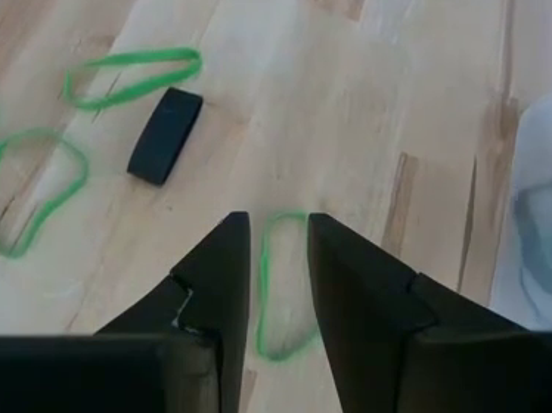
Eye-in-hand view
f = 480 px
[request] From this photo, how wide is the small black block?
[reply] 0.8 inches
